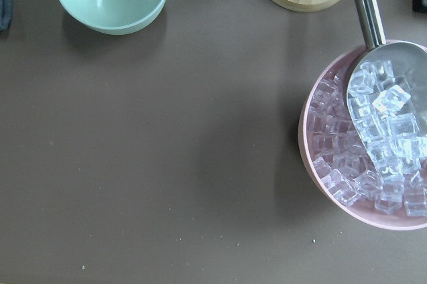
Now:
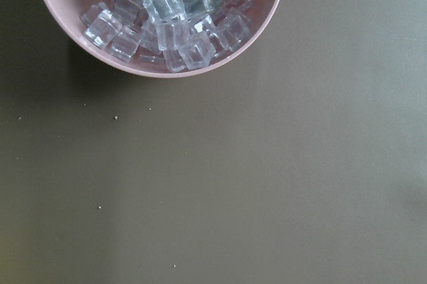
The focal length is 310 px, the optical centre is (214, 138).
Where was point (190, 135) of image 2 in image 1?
[375, 254]
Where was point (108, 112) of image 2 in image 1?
[308, 236]
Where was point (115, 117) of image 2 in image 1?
[313, 240]
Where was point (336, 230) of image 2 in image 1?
out of view
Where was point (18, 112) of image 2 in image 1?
[236, 239]
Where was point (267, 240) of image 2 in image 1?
out of view
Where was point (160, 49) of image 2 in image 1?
[382, 199]
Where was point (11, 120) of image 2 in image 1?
[231, 245]
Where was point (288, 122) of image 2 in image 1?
out of view
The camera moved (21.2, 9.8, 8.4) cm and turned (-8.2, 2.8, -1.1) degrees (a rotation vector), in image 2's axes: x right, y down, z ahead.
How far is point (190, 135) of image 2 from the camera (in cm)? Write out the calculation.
Same point in image 1: (375, 254)
Lens distortion: small
Corrected for the turn = (375, 254) rotated by (8.2, -2.8, 1.1) degrees = (348, 206)
Shift in x = 348 - 190 = 158 px
Pixels from centre = 348 - 214 = 134 px
Depth = (focal length * move right - pixels from centre * move ahead) / shift = (310 * 21.2 - 134 * 8.4) / 158 = (6572 - 1125.6) / 158 = 5446.4 / 158 = 34.5 cm
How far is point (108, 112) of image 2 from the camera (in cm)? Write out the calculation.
Same point in image 1: (308, 236)
Lens distortion: small
Corrected for the turn = (308, 236) rotated by (8.2, -2.8, 1.1) degrees = (287, 190)
Shift in x = 287 - 108 = 179 px
Pixels from centre = 287 - 214 = 73 px
Depth = (focal length * move right - pixels from centre * move ahead) / shift = (310 * 21.2 - 73 * 8.4) / 179 = (6572 - 613.2) / 179 = 5958.8 / 179 = 33.3 cm
